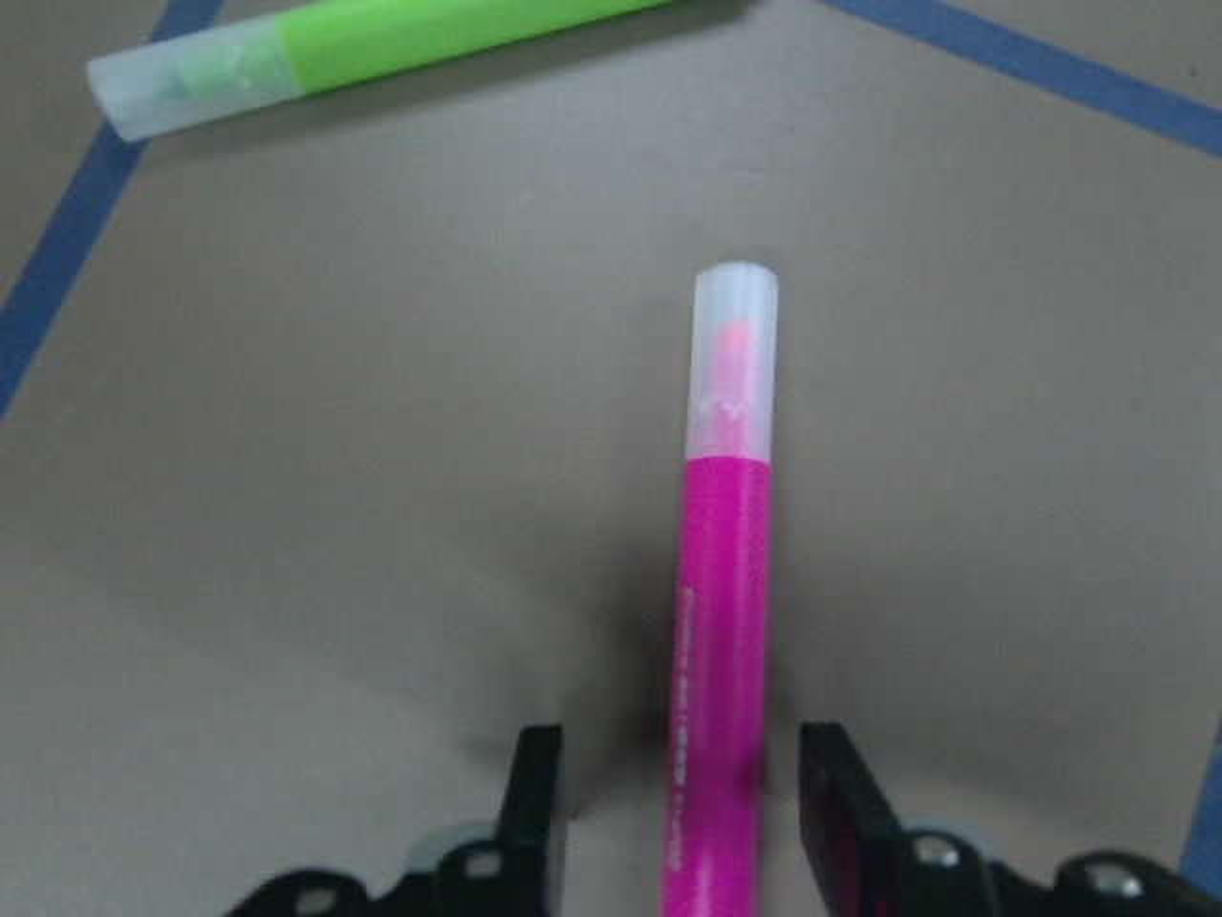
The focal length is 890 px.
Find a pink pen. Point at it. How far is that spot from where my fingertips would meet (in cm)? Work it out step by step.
Where the fingertips would meet: at (680, 778), depth ≈ 16.0 cm
Pink pen: at (720, 631), depth ≈ 15.2 cm
Forward = object depth - fingertip depth = 15.2 - 16.0 = -0.8 cm
Right of the fingertips ≈ 0.6 cm
Down from the fingertips ≈ -2.8 cm
Straight-line distance = sqrt(forward^2 + right^2 + down^2) = sqrt((-0.8)^2 + 0.6^2 + (-2.8)^2) = 3.0 cm
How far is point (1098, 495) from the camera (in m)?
0.17
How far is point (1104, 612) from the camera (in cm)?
16.4
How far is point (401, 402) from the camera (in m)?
0.17
